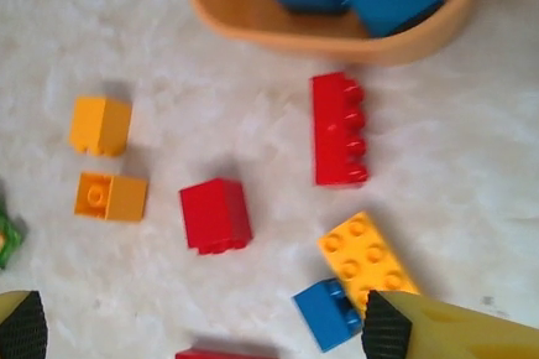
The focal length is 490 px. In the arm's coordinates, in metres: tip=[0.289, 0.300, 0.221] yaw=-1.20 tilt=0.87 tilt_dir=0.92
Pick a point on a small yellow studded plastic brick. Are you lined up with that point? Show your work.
Small yellow studded plastic brick: pixel (364, 261)
Going straight down, the gripper lands at: (397, 280)
Gap right in the image ≈ -0.016 m
Gap up in the image ≈ 0.009 m
Image right, in the arm's axes = (cos(yaw), sin(yaw)) = (cos(-1.20), sin(-1.20)) = (0.362, -0.932)
Image up, in the arm's axes = (-sin(yaw), cos(yaw)) = (0.932, 0.362)
Move = gap right × image right + gap up × image up = -0.016 × (0.362, -0.932) + 0.009 × (0.932, 0.362) = (0.003, 0.018) m
New position = tip + move = (0.289, 0.300) + (0.003, 0.018) = (0.292, 0.318) m
Length of the move = √(0.003² + 0.018²) = 0.018 m
Lined up (within 0.02 m)? 0.018 < 0.02, so yes
